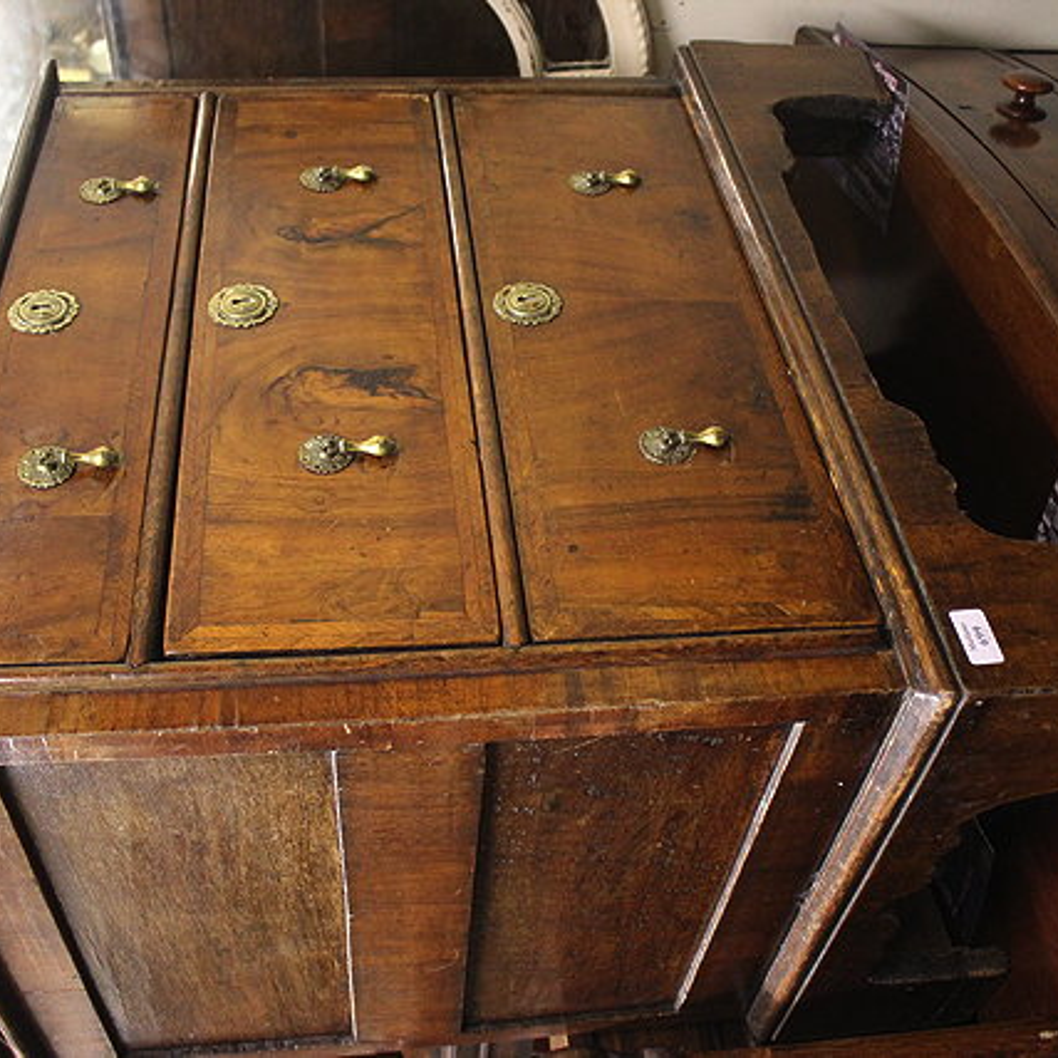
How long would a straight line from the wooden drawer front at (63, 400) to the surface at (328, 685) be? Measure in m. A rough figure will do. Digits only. 0.3
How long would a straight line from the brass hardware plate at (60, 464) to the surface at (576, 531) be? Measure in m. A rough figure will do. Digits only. 0.4
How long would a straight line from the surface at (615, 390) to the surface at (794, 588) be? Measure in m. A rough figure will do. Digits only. 0.2
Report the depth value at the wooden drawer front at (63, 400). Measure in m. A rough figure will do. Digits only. 1.3
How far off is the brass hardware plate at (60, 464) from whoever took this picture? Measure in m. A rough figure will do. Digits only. 1.2
